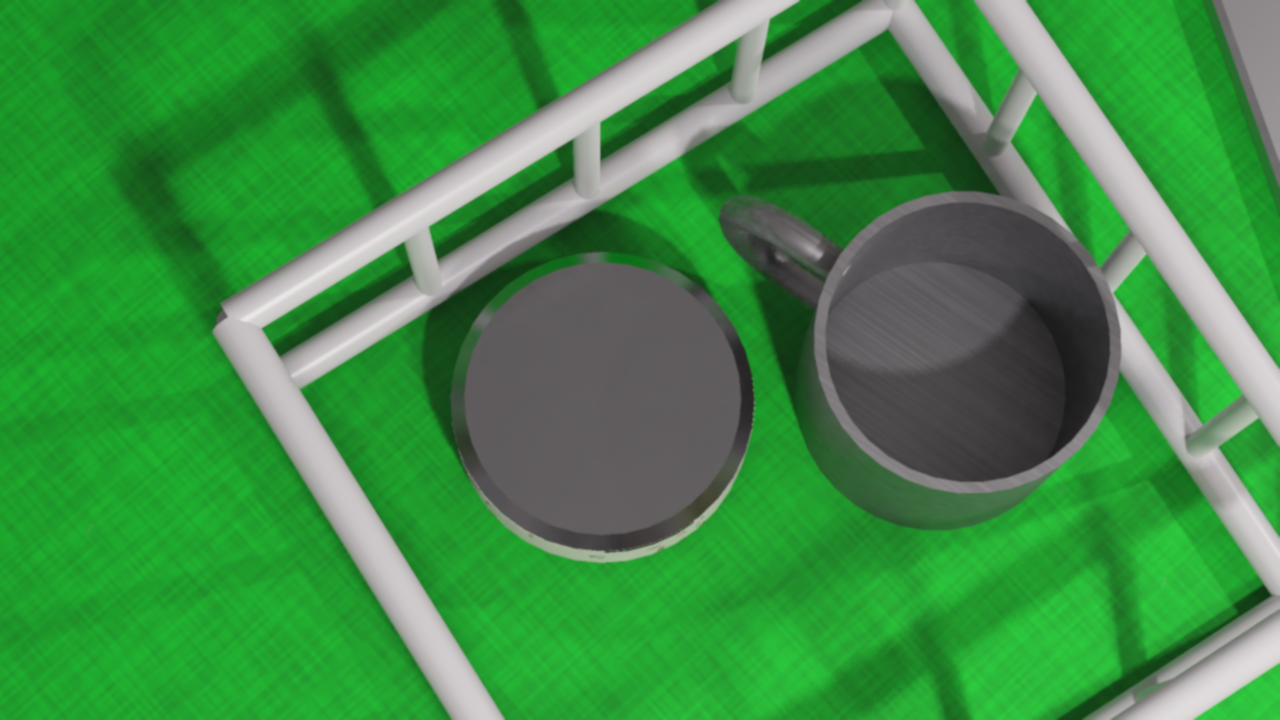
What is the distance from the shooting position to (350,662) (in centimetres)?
79.2

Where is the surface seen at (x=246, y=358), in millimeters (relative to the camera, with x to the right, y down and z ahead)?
(-100, 0, 704)

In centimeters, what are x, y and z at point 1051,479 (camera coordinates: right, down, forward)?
(11.9, 3.5, 80.5)

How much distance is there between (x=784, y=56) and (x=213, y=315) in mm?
184

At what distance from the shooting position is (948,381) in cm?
80.6

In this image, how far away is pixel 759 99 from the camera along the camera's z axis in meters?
0.814

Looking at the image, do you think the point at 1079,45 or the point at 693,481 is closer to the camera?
the point at 693,481

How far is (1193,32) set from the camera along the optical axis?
83.1 centimetres

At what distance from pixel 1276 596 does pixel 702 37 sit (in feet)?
0.766

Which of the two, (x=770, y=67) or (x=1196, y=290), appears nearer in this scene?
(x=1196, y=290)

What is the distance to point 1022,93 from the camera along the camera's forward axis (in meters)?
0.748

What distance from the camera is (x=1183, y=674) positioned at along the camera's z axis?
0.696 m

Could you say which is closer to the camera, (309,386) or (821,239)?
(821,239)

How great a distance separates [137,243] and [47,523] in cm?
8.6

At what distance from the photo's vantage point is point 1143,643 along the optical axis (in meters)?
0.796

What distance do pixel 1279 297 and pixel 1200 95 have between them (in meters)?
0.065

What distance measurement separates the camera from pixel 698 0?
2.726 ft
